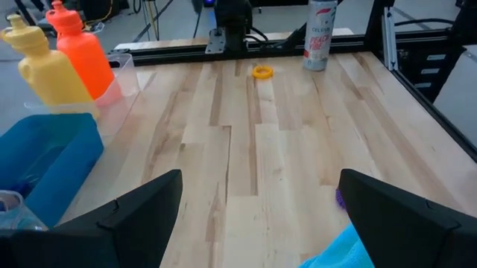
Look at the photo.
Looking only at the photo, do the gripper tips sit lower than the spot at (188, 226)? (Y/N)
N
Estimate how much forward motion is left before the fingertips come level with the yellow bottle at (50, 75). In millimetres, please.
about 302 millimetres
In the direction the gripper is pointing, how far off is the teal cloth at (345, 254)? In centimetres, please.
about 8.9 centimetres
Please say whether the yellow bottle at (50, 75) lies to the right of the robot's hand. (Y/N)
N
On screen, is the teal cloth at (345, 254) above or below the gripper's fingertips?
below
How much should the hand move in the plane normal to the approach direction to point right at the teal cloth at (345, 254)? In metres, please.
0.095 metres to the right / 0.138 metres down
